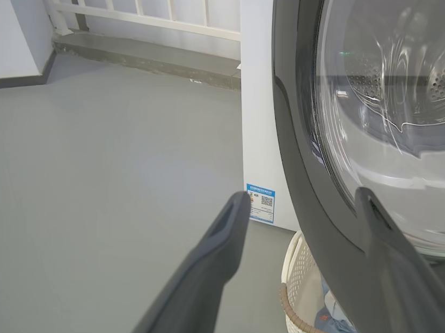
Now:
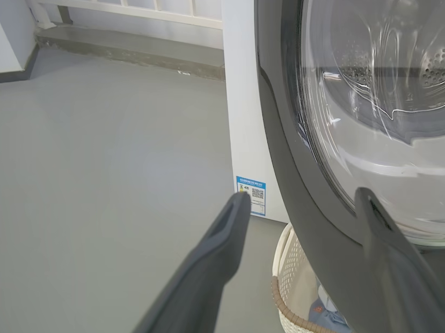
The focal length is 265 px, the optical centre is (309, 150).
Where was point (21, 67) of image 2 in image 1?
[39, 72]
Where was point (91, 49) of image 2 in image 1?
[106, 56]
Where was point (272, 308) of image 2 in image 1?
[280, 315]
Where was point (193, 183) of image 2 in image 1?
[203, 189]
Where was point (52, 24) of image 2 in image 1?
[69, 31]
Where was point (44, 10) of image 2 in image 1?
[63, 17]
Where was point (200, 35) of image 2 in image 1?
[212, 45]
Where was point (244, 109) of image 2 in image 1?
[257, 119]
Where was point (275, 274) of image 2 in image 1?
[284, 281]
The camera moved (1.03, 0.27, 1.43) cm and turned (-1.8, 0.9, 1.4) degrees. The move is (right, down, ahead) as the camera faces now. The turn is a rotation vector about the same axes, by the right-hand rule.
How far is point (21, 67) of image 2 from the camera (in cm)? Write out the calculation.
Match in image 1: (39, 72)
Lens distortion: too large to triangulate
Estimated depth: about 97.2 cm
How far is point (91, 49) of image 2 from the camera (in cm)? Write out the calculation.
Match in image 1: (106, 56)
Lens distortion: too large to triangulate
Estimated depth: about 118.7 cm
